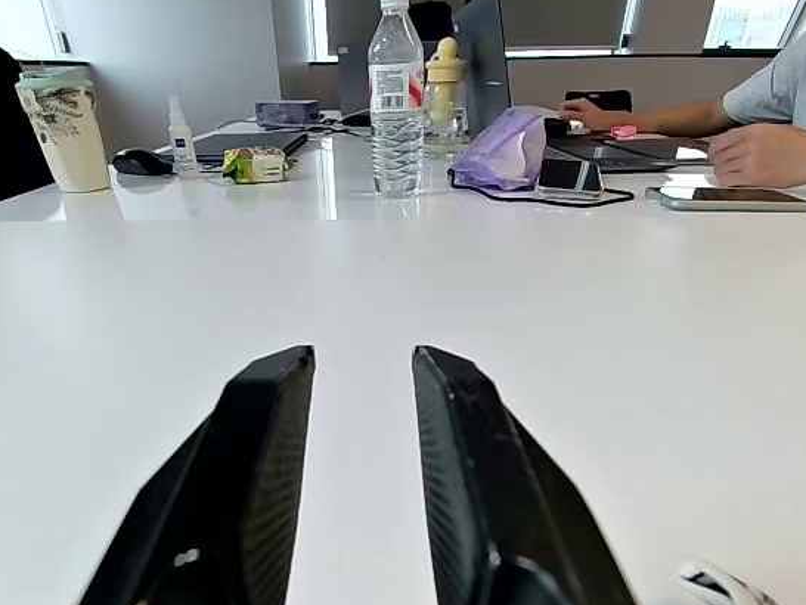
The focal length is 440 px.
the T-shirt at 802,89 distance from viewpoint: 84.5 cm
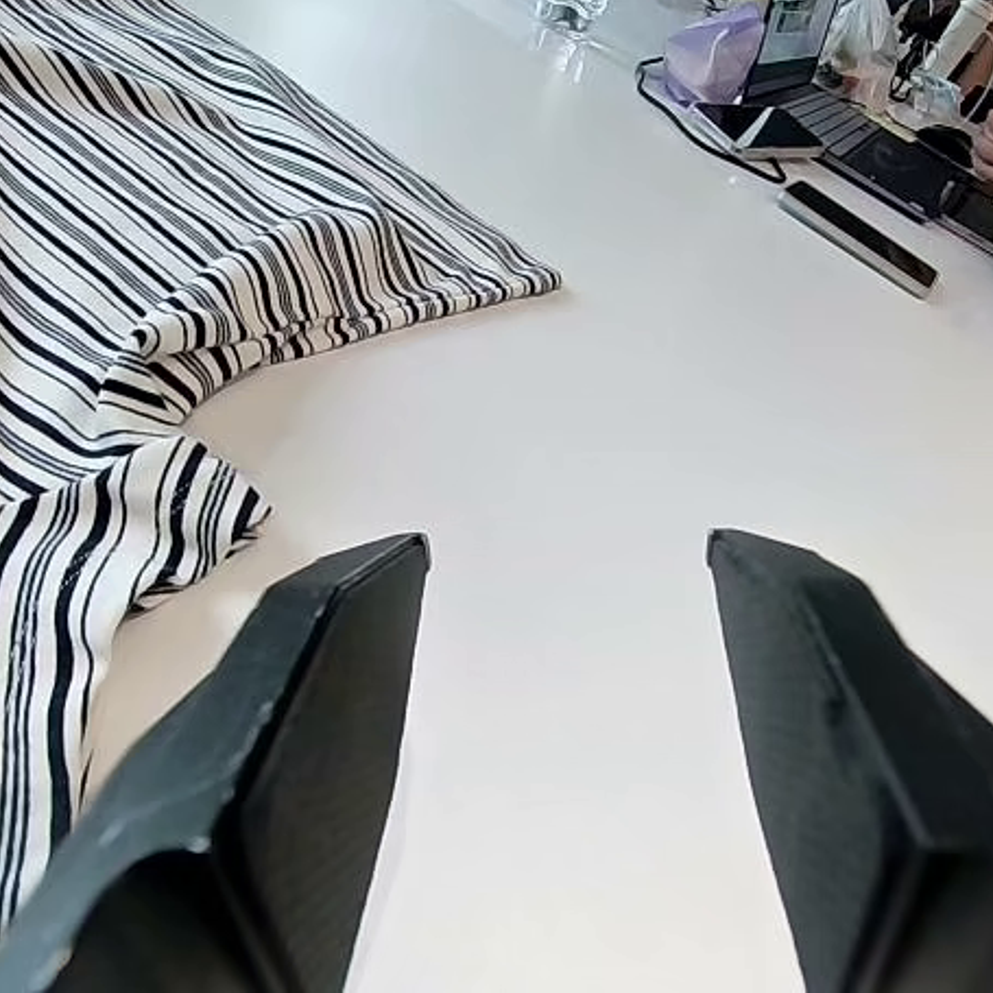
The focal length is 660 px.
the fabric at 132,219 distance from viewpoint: 26.0 cm
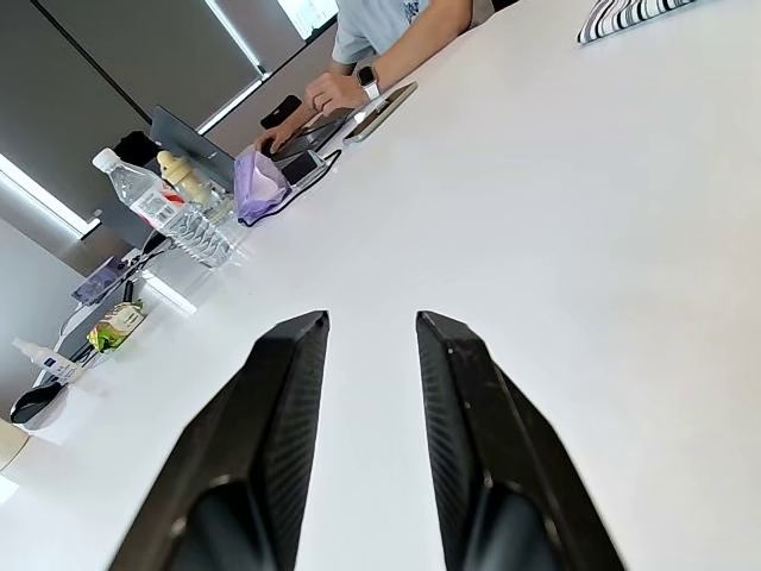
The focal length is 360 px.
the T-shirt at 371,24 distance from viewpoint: 90.3 cm
